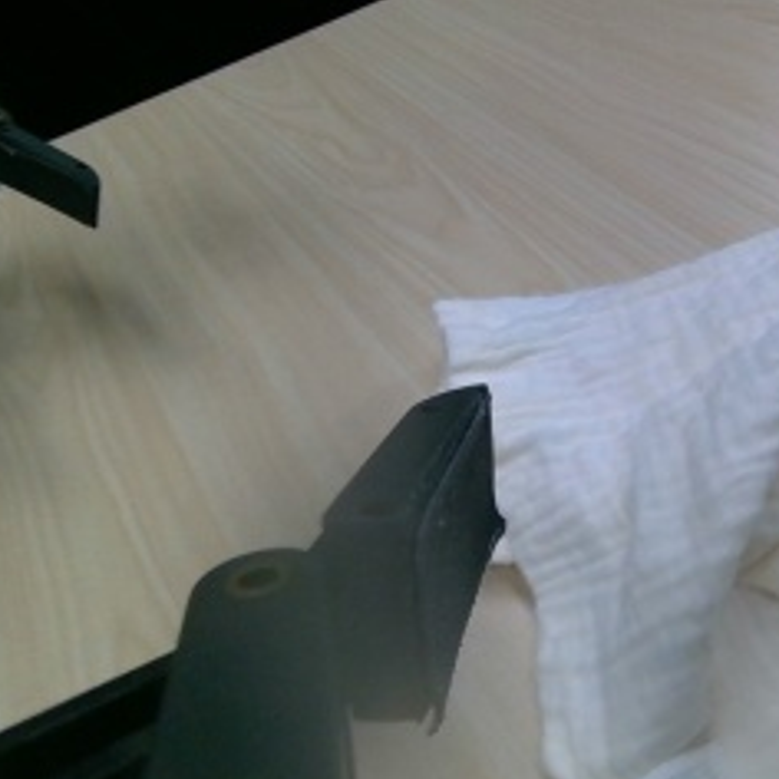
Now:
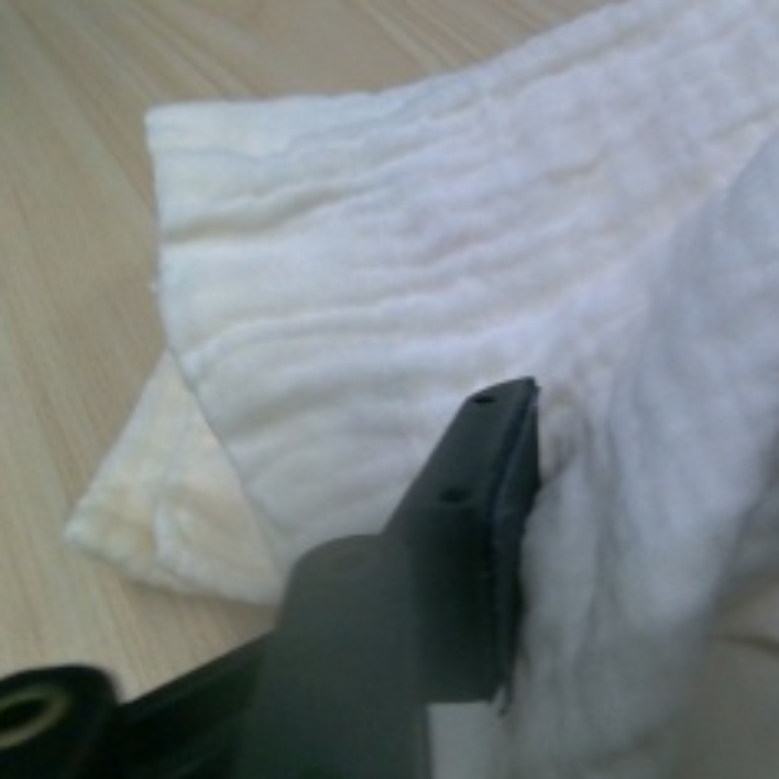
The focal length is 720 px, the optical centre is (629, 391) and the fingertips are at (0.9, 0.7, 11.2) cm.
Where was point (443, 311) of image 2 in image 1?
[587, 408]
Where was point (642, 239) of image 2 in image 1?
[694, 369]
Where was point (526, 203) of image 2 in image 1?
[635, 355]
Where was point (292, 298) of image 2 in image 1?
[512, 401]
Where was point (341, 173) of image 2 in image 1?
[540, 340]
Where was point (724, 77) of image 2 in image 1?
[740, 293]
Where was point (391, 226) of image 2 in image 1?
[564, 366]
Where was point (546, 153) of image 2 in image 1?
[646, 332]
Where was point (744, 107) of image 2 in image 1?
[751, 305]
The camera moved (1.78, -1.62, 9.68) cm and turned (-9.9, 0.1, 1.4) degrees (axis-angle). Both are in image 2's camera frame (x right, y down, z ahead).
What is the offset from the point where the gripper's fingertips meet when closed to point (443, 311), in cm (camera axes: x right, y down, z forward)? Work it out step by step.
Match in image 1: (587, 408)
Lens distortion: small
Without the rotation = (587, 408) rotated by (9.9, -0.1, -1.4) degrees = (584, 284)
Shift in x = 584 - 443 = 141 px
Pixels from centre = 584 - 629 = -45 px
Depth = (focal length × move right - pixels from centre × move ahead) / shift = (720 × 1.78 - (-45) × 9.68) / 141 = (1281.6 - (-435.6)) / 141 = 1717.2 / 141 = 12.2 cm
Right of the camera = (x - centre x) × depth / focal length = (443 - 629) × 12.2 / 720 = -3.2 cm
Down from the camera = (y - centre y) × depth / focal length = (311 - 391) × 12.2 / 720 = -1.4 cm
From the fingertips = (right, down, depth) - fingertips = (-3.2, -1.4, 12.2) - (0.9, 0.7, 11.2) = (-4.1, -2.1, 1.0) cm
Between the fingers? no
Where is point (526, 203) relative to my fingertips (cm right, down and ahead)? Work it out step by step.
Match in image 1: (635, 355)
Lens distortion: small
Without the rotation = (635, 355) rotated by (9.9, -0.1, -1.4) degrees = (631, 228)
Shift in x = 631 - 526 = 105 px
Pixels from centre = 631 - 629 = 2 px
Depth = (focal length × move right - pixels from centre × move ahead) / shift = (720 × 1.78 - 2 × 9.68) / 105 = (1281.6 - 19.36) / 105 = 1262.24 / 105 = 12.0 cm
Right of the camera = (x - centre x) × depth / focal length = (526 - 629) × 12.0 / 720 = -1.7 cm
Down from the camera = (y - centre y) × depth / focal length = (203 - 391) × 12.0 / 720 = -3.1 cm
From the fingertips = (right, down, depth) - fingertips = (-1.7, -3.1, 12.0) - (0.9, 0.7, 11.2) = (-2.6, -3.8, 0.8) cm
Between the fingers? no
